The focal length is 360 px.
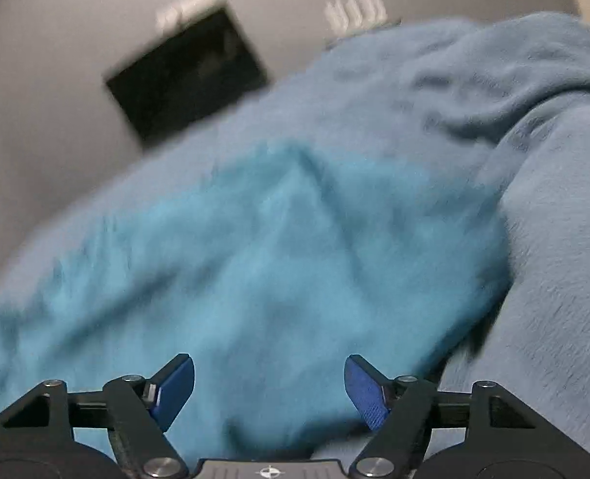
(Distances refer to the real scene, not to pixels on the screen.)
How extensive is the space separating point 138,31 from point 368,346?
2210mm

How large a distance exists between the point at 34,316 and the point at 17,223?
2.473 m

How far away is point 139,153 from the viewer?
2082mm

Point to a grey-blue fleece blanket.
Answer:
[510, 82]

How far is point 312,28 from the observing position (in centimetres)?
176.2

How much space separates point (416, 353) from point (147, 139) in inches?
82.60

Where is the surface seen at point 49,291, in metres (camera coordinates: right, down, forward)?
(-0.307, 0.061, 0.370)

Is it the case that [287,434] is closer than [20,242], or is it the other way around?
[287,434]

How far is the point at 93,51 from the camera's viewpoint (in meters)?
1.731

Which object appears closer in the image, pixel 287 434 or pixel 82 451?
pixel 82 451

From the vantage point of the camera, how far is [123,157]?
2.095 meters

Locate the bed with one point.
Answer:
(583,277)

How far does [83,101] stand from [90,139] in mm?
263

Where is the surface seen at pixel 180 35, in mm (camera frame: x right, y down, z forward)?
(-605, -1132, 1656)

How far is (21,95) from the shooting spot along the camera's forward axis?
1.796 metres

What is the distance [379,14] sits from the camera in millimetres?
1705

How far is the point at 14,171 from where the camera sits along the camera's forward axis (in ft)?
6.792

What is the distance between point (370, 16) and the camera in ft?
5.615

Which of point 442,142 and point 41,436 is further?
point 442,142
